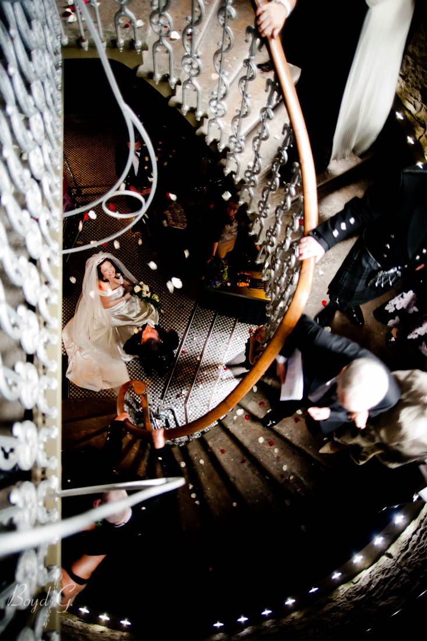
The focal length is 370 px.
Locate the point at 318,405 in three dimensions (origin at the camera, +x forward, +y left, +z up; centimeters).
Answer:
(283, -81, -66)

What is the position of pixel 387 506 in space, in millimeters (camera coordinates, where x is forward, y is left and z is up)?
(2939, -1386, -1486)

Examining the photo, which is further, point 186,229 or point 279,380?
point 186,229

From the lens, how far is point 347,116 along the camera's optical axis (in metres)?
2.74

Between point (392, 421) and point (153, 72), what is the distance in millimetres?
3236

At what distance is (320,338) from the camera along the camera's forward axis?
2543mm

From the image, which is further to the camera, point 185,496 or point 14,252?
point 185,496

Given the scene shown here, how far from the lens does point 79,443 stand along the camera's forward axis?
189 inches

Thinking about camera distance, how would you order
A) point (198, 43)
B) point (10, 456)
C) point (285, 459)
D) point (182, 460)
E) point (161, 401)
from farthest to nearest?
point (161, 401) → point (182, 460) → point (285, 459) → point (198, 43) → point (10, 456)

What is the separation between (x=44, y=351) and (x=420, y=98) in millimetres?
3356

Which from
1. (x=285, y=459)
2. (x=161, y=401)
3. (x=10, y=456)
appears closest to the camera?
(x=10, y=456)

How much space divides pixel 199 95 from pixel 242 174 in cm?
69

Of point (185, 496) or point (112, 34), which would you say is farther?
point (185, 496)

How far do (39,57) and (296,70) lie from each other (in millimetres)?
2225

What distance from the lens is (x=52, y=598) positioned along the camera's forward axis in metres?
1.64

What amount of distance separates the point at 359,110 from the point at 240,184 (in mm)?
1051

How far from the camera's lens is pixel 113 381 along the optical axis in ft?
18.2

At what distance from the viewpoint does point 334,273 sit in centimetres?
333

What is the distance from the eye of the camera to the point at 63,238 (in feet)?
20.1

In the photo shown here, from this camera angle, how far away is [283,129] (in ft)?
8.14

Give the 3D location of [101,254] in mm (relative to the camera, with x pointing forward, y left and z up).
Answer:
(5059, 1536, 908)

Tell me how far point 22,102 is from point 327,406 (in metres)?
2.58

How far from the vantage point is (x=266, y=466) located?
3.59 metres
